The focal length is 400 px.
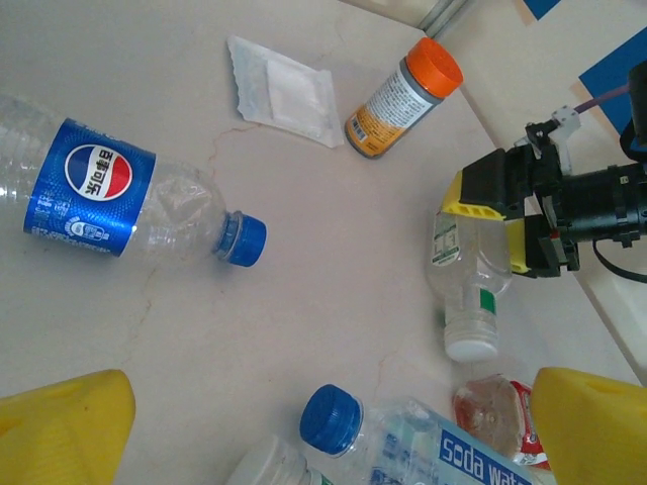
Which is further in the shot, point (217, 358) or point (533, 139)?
point (533, 139)

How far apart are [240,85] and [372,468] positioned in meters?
0.298

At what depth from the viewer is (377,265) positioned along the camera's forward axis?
335 mm

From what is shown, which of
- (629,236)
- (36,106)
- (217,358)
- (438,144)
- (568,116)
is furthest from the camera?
(438,144)

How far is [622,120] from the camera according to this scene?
0.545m

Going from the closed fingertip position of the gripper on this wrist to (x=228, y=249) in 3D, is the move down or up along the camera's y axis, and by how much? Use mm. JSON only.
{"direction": "up", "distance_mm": 31}

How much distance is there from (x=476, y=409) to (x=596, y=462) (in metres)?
0.242

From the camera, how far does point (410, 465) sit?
0.648ft

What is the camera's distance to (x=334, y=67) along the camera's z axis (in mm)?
444

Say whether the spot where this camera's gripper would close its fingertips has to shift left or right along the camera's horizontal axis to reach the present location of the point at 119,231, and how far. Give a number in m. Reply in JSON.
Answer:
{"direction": "left", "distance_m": 0.096}

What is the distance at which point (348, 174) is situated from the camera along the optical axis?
1.209ft

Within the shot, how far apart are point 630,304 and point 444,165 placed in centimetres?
35.8

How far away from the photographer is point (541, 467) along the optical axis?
0.891 feet

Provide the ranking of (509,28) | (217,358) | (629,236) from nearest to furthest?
(217,358) → (629,236) → (509,28)

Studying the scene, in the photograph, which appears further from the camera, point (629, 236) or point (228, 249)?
point (629, 236)

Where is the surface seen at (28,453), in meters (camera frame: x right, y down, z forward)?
(-0.048, 0.034, 0.064)

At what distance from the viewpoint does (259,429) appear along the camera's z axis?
0.219 m

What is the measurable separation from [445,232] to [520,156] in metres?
0.088

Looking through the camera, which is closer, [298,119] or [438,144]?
[298,119]

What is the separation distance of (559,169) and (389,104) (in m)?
0.150

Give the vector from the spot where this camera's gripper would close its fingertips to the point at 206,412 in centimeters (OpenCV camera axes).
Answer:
(-6.3, 5.5, 11.4)

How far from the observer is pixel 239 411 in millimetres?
217

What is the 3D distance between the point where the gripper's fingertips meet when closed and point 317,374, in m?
0.169

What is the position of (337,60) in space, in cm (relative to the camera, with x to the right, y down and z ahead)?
(1.5, -20.9, 45.6)

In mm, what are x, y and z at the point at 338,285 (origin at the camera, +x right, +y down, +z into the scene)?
(11, 33, 299)

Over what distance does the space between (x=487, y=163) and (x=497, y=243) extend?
0.069m

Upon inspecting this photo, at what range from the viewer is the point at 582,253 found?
602 millimetres
